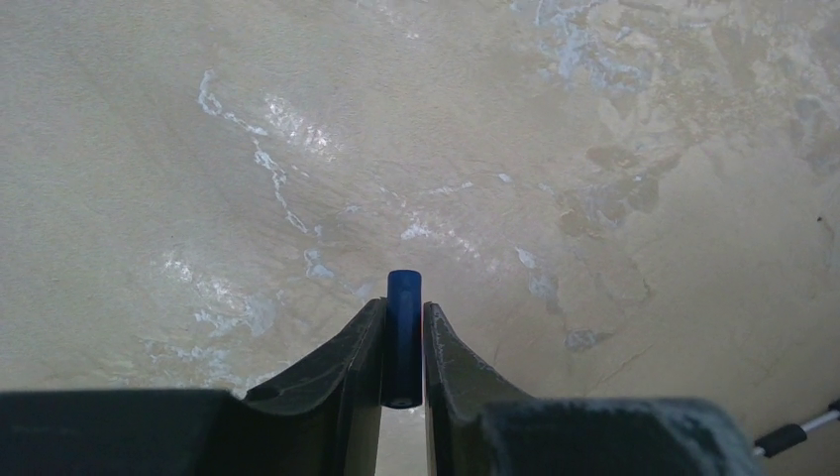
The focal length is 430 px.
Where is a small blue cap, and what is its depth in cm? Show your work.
Location: (403, 342)
Opposite edges: (402, 270), (402, 409)
Size in the image = 409 − 270 = 139 px
Physical size ≈ 4.0 cm
Distance from the camera = focal length × physical size ÷ size in the image = 430 × 4.0 ÷ 139 = 12.4 cm
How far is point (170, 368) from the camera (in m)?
0.19
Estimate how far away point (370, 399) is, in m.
0.11
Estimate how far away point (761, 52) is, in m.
0.22
